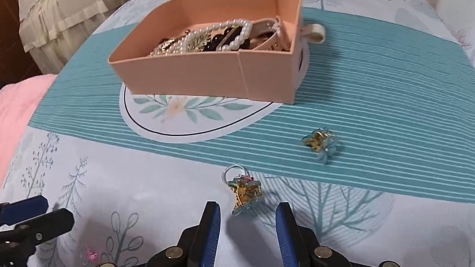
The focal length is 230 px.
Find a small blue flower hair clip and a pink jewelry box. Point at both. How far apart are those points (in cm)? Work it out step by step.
Small blue flower hair clip: pixel (322, 139), depth: about 13.7 cm
Pink jewelry box: pixel (267, 76), depth: about 15.1 cm
Offset across the image: about 5.6 cm
Depth offset = 15.1 - 13.7 = 1.4 cm
Distance = sqrt(offset across the image^2 + depth offset^2) = sqrt(5.6^2 + 1.4^2) = 5.8 cm
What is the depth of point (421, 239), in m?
0.11
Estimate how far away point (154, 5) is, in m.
0.34
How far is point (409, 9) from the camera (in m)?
0.23
